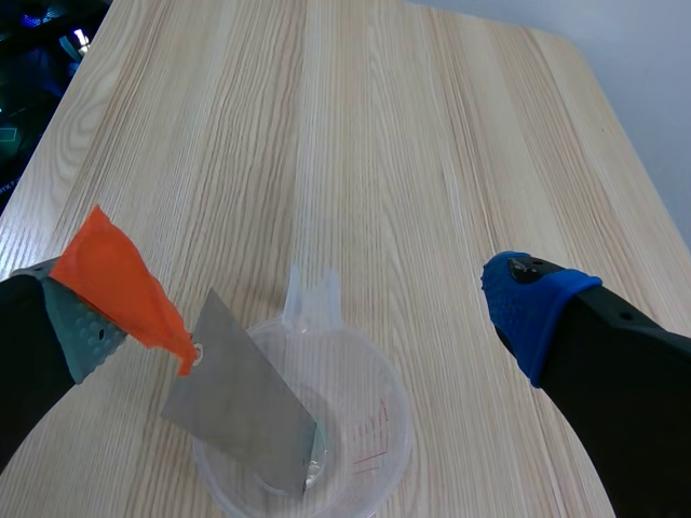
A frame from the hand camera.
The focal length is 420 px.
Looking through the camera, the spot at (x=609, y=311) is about 7.5 cm away.
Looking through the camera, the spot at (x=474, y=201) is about 39.4 cm away.
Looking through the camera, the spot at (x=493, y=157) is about 43.4 cm away.
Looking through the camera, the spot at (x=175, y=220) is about 31.9 cm away.
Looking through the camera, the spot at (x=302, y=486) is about 23.3 cm away.
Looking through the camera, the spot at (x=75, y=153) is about 33.1 cm away.
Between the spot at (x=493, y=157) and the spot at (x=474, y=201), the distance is 7.2 cm.
